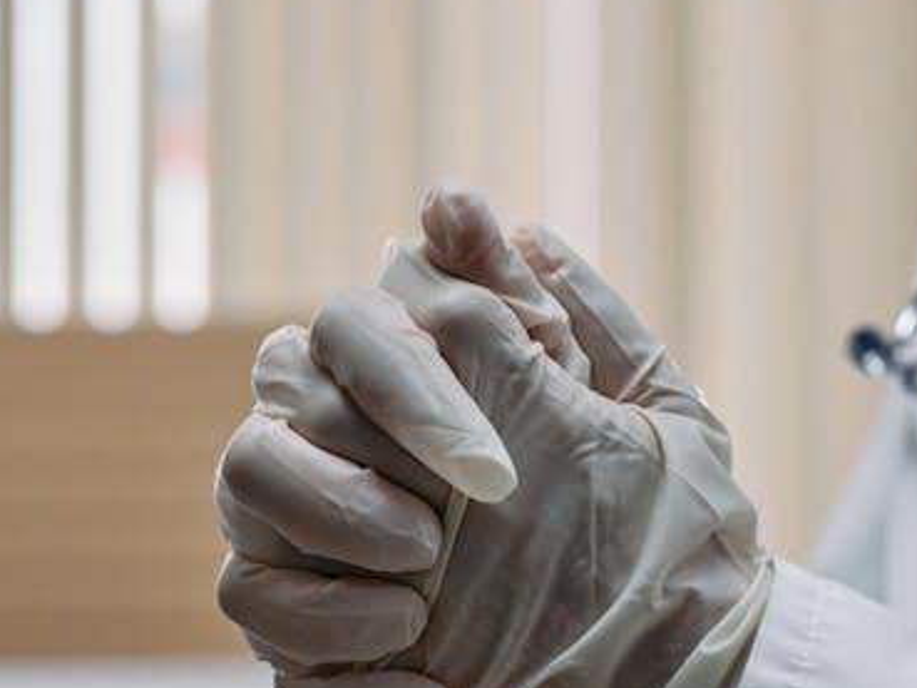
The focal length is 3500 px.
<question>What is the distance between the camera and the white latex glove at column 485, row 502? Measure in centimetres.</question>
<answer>Around 95.5 centimetres.</answer>
